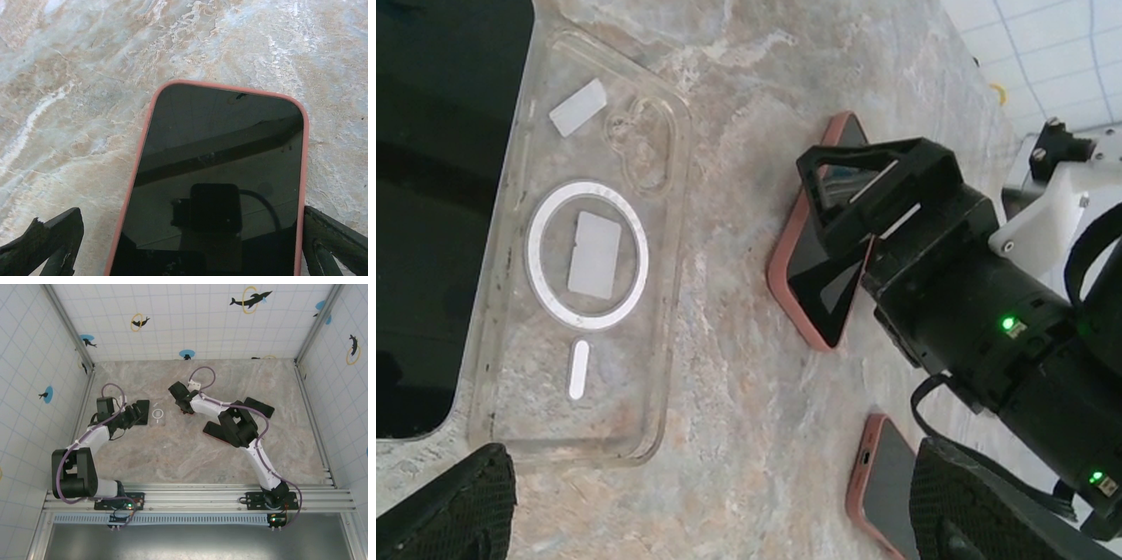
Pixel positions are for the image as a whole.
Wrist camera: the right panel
Give me the fingertip distance to the bare phone at (832, 278). Reply in plain English. Answer: The separation between the fingertips and the bare phone at (832, 278) measures 23.7cm.
